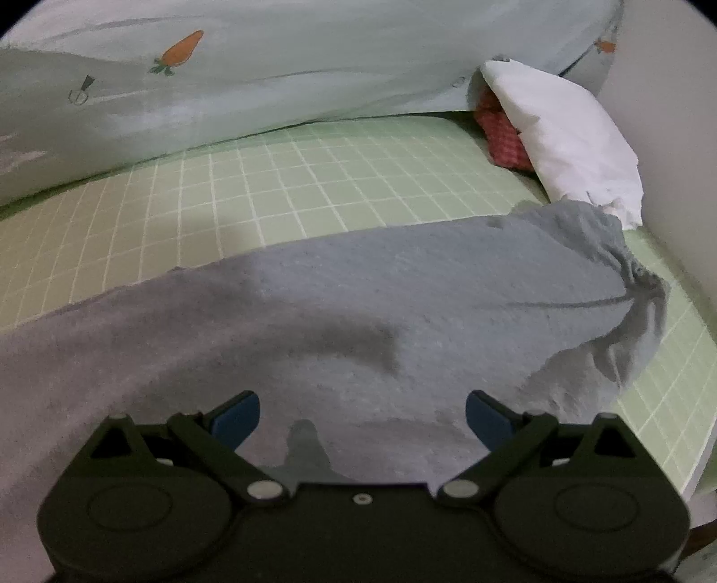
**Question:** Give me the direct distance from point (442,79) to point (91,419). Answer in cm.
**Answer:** ~60.8 centimeters

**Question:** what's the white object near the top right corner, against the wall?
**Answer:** a pillow

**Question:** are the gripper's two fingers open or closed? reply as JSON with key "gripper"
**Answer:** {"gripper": "open"}

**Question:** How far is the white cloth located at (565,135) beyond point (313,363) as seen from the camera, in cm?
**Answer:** ~17.3 centimeters

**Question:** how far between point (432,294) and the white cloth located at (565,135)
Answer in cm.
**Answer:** ~36.9 centimeters

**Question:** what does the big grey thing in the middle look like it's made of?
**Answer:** soft woven fabric

